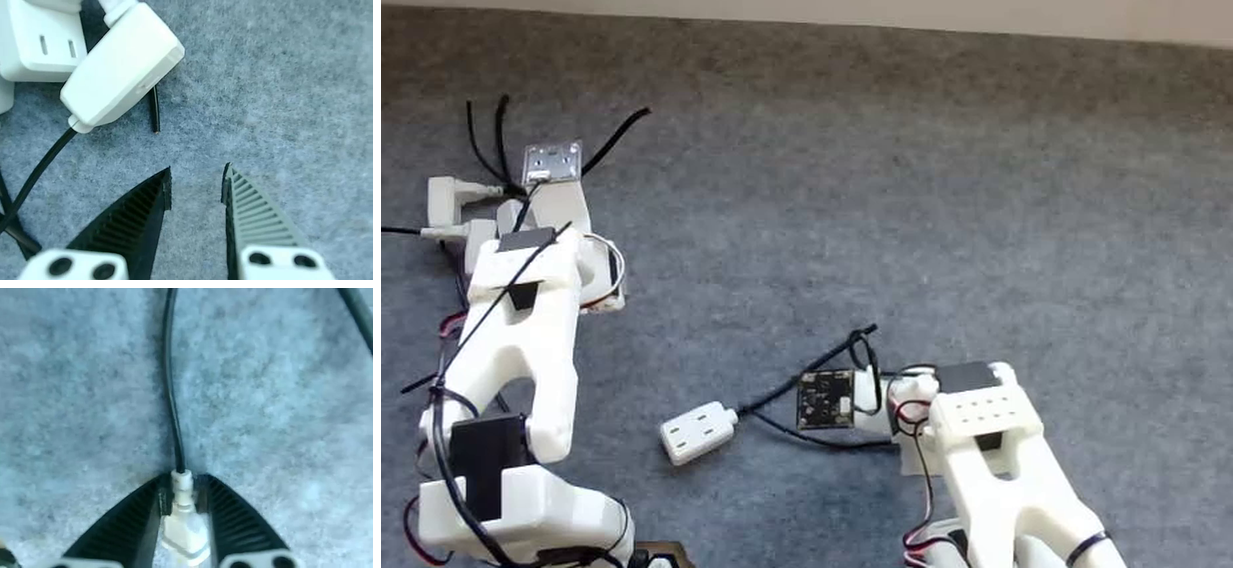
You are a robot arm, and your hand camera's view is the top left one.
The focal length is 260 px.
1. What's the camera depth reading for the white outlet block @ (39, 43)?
9.2 cm.
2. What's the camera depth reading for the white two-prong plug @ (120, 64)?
9.2 cm.
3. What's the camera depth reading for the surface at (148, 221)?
9.4 cm.
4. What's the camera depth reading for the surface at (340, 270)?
14.2 cm.
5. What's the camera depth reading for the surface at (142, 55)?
9.1 cm.
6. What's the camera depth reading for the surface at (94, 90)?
9.6 cm.
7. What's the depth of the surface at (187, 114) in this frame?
12.7 cm.
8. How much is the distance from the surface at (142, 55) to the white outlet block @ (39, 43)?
3.7 cm.
